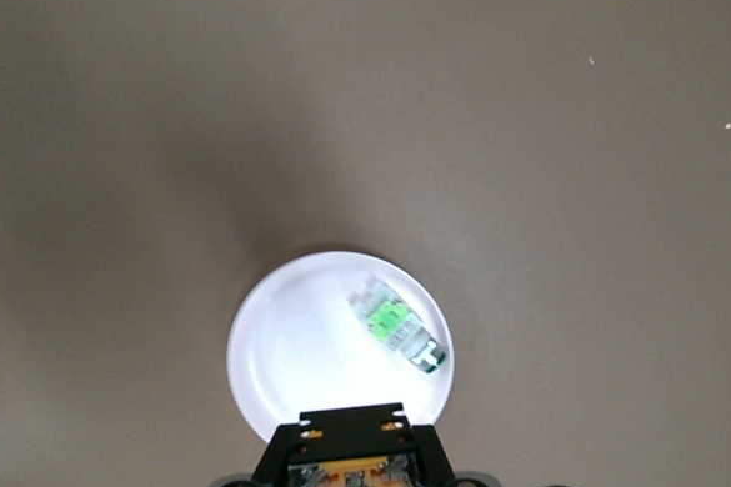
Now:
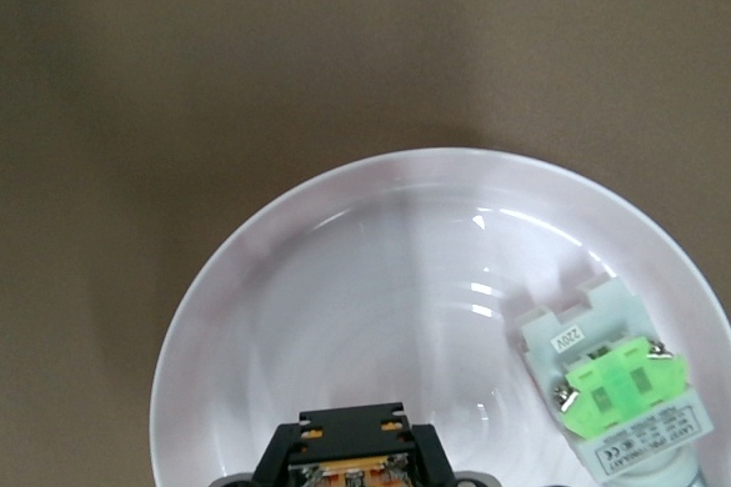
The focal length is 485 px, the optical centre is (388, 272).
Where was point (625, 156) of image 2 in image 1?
[376, 235]
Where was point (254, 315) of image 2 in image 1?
[257, 335]
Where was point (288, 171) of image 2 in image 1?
[254, 278]
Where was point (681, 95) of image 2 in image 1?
[388, 208]
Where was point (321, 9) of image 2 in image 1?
[249, 217]
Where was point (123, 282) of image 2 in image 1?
[203, 338]
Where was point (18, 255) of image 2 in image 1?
[159, 340]
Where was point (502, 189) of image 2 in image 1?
[332, 262]
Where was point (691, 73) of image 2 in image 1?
[388, 199]
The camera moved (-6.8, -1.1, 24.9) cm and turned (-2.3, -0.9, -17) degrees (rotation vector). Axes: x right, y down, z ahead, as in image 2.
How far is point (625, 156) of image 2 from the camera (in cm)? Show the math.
Match in image 1: (376, 235)
Lens distortion: small
Without the rotation = (376, 235) rotated by (2.3, 0.9, 17) degrees = (398, 215)
Parallax in x = 398 − 625 = -227 px
Pixels from centre = 398 − 388 = 10 px
Depth = (focal length × move right − pixels from centre × move ahead) ÷ parallax = (485 × (-6.8) − 10 × 24.9) ÷ (-227) = (-3298 − 249) ÷ (-227) = -3547 ÷ (-227) = 15.6 cm
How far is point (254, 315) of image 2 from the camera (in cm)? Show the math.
Match in image 1: (257, 335)
Lens distortion: small
Without the rotation = (257, 335) rotated by (2.3, 0.9, 17) degrees = (256, 276)
Parallax in y = 276 − 315 = -39 px
Pixels from centre = 276 − 272 = 4 px
Depth = (focal length × move down − pixels from centre × move ahead) ÷ parallax = (485 × (-1.1) − 4 × 24.9) ÷ (-39) = (-533.5 − 99.6) ÷ (-39) = -633.1 ÷ (-39) = 16.2 cm
